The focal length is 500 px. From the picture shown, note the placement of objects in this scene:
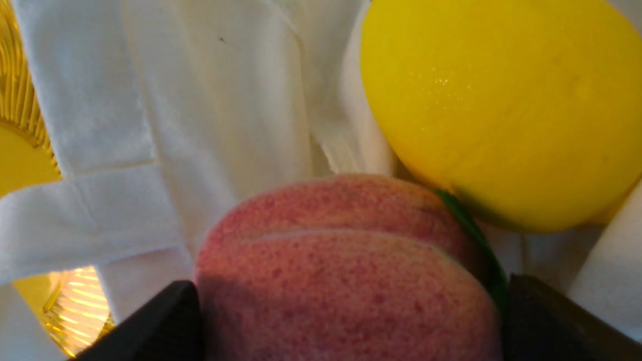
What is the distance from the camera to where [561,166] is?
11.4 centimetres

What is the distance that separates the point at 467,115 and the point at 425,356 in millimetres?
56

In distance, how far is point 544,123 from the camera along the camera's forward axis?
112 millimetres

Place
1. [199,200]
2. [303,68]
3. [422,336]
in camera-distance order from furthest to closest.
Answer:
[303,68] → [199,200] → [422,336]

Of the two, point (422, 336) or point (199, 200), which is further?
point (199, 200)

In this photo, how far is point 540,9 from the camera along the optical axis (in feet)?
0.357

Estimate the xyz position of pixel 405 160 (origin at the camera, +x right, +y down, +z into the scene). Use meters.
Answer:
(0.023, -0.006, 0.137)

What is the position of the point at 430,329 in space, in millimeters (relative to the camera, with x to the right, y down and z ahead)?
(21, 29, 97)

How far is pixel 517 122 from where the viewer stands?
4.48 inches

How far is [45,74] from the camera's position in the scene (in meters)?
0.122

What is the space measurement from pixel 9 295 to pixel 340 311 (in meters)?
0.095

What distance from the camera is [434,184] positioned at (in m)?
0.133

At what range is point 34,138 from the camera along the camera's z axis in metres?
0.218

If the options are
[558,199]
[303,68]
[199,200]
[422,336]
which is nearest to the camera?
[422,336]

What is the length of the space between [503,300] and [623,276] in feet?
0.107

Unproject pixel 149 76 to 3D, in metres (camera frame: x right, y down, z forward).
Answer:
(-0.046, -0.028, 0.137)

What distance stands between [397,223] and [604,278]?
56 mm

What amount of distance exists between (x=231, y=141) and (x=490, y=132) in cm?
7.5

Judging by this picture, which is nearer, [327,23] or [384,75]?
[384,75]

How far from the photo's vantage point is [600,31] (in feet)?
0.350

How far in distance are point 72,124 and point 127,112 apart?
0.044ft

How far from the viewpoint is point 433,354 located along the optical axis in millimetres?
97

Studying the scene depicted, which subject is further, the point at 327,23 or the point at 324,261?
the point at 327,23
